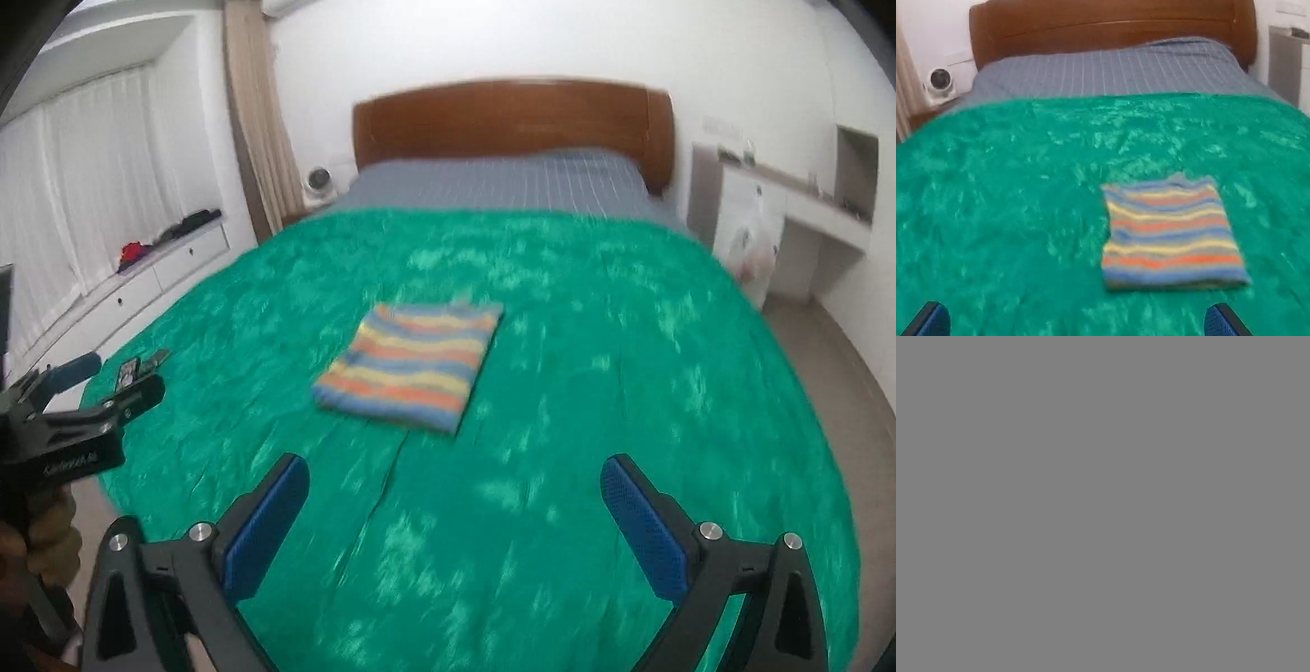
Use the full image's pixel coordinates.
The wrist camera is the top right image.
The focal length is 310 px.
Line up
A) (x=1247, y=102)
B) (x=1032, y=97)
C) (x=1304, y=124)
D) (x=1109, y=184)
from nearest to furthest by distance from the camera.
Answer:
(x=1109, y=184), (x=1304, y=124), (x=1247, y=102), (x=1032, y=97)

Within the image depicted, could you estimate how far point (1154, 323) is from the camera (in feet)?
1.003

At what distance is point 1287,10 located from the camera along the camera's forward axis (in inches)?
64.78

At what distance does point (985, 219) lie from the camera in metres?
0.509

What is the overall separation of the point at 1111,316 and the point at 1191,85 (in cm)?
118.8

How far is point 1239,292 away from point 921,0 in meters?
2.558

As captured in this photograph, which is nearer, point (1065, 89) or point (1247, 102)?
point (1247, 102)

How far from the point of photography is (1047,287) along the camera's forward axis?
36.3cm

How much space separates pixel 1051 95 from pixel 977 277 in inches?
41.00

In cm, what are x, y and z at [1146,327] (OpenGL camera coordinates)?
(5.1, -17.3, -30.2)

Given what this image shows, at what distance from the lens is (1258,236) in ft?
1.360

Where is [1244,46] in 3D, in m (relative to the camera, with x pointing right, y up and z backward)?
(0.890, 0.794, -1.681)

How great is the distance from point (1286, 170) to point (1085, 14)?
1.568m

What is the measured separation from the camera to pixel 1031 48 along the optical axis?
1823 millimetres

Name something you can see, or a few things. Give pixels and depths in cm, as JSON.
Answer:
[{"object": "wooden headboard", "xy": [1109, 17], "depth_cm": 172.2}, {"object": "striped garment", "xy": [1171, 235], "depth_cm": 41.0}]

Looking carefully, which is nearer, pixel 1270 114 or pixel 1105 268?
pixel 1105 268

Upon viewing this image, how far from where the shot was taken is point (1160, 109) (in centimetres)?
97.5

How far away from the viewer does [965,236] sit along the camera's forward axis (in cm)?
46.8
